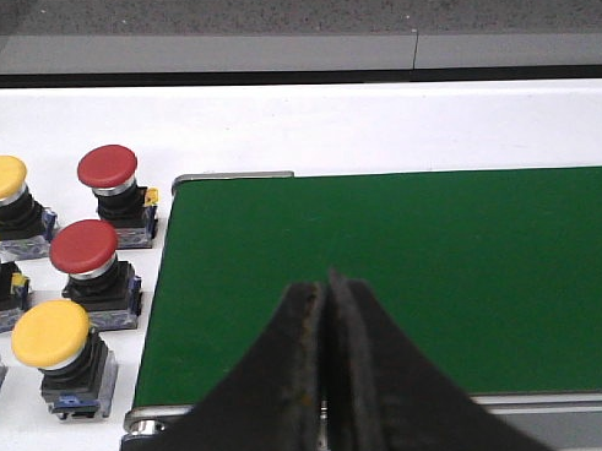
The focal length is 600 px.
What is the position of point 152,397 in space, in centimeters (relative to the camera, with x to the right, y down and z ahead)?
(-7.1, 8.2, 30.0)

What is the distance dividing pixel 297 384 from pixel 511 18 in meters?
0.502

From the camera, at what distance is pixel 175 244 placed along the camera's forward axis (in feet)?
1.182

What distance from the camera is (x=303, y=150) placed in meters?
0.504

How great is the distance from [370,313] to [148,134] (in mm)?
457

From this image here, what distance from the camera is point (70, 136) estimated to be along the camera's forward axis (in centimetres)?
52.6

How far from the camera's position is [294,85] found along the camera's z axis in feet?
1.838

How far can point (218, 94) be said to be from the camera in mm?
555

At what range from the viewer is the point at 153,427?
293mm

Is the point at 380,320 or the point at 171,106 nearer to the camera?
the point at 380,320

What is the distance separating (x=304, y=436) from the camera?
0.230ft

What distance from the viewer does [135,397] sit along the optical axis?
305mm

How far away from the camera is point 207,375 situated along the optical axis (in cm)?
30.5

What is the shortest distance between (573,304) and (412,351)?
0.266 m

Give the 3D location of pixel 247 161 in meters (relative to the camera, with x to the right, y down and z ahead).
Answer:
(-0.045, -0.054, 0.498)

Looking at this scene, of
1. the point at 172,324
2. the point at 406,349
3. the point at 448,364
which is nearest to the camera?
the point at 406,349

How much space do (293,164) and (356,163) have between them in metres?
0.052

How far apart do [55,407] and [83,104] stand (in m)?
0.298

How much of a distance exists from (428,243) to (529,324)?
70 millimetres

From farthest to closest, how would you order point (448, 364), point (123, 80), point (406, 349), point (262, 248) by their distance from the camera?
point (123, 80), point (262, 248), point (448, 364), point (406, 349)

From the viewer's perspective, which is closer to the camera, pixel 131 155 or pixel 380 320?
pixel 380 320

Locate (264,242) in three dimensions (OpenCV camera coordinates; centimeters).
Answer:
(-2.2, 1.0, 35.7)
